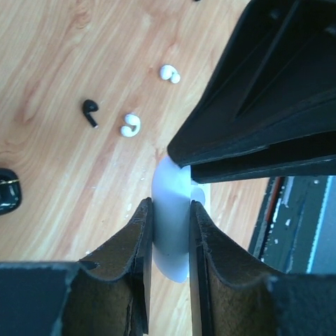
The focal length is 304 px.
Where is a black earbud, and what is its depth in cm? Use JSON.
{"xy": [89, 105], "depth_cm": 33.6}
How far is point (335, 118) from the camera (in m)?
0.090
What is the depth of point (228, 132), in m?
0.118
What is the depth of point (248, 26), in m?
0.123
